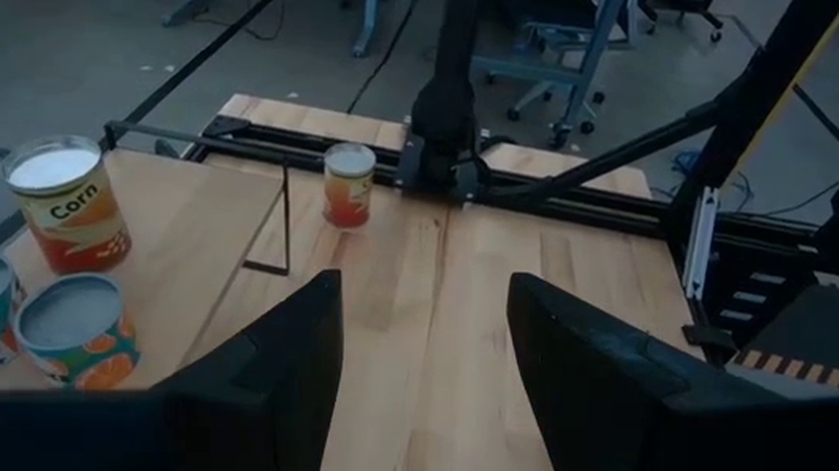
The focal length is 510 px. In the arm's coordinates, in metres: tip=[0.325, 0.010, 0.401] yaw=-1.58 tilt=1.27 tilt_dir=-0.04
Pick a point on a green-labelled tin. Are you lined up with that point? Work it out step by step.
Green-labelled tin: at (74, 330)
Spot straight below the gripper: below the image
Error right in the image ≈ -0.198 m
Error up in the image ≈ 0.141 m
Image right, in the arm's axes = (cos(yaw), sin(yaw)) = (cos(-1.58), sin(-1.58)) = (-0.009, -1.000)
Image up, in the arm's axes = (-sin(yaw), cos(yaw)) = (1.000, -0.009)
Move = error right × image right + error up × image up = -0.198 × (-0.009, -1.000) + 0.141 × (1.000, -0.009) = (0.143, 0.197) m
New position = tip + move = (0.325, 0.010) + (0.143, 0.197) = (0.468, 0.207) m
Distance to move = √(0.143² + 0.197²) = 0.243 m
Lined up (within 0.02 m)? 0.243 ≥ 0.02, so no
